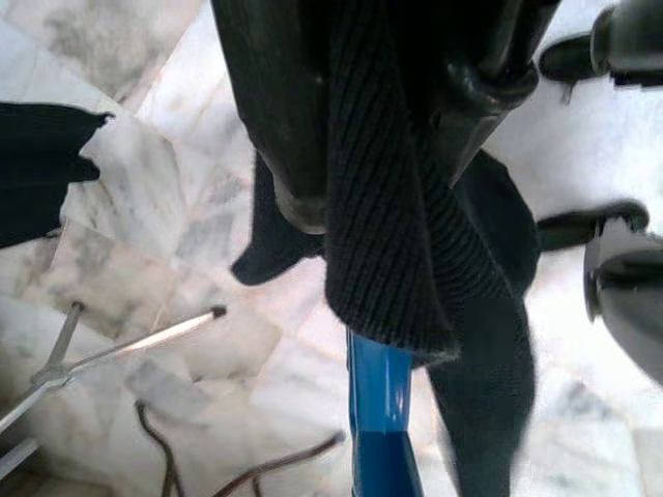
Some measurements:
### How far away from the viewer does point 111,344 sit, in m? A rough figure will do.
1.12

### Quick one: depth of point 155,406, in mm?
1145

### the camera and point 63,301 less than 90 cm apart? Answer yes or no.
No

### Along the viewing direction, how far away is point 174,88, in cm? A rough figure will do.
84

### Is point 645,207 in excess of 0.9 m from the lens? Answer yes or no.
No

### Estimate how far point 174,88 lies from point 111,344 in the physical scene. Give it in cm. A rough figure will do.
70

